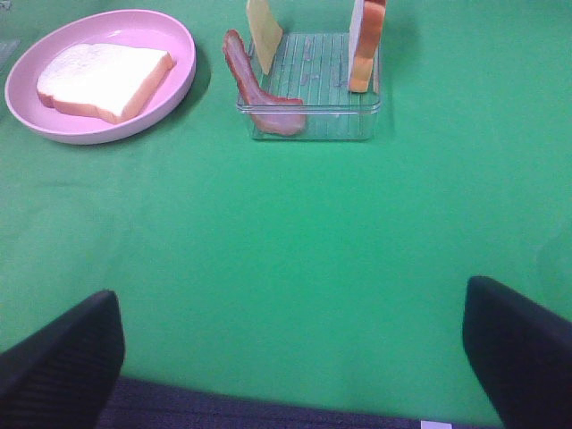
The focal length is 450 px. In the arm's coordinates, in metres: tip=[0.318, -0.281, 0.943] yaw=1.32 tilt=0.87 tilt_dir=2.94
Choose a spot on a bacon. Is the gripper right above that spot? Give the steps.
Bacon: pixel (284, 124)
Spot straight below the gripper: (295, 396)
Offset right in the image ≈ -0.007 m
Offset up in the image ≈ 0.236 m
Image right, in the arm's axes = (cos(yaw), sin(yaw)) = (cos(1.32), sin(1.32)) = (0.248, 0.969)
Image up, in the arm's axes = (-sin(yaw), cos(yaw)) = (-0.969, 0.248)
Move = offset right × image right + offset up × image up = -0.007 × (0.248, 0.969) + 0.236 × (-0.969, 0.248) = (-0.230, 0.052) m
Target = tip + move = (0.318, -0.281) + (-0.230, 0.052) = (0.088, -0.229) m
Distance to move = √((-0.230)² + 0.052²) = 0.236 m
Lined up (within 0.02 m)? 0.236 ≥ 0.02, so no
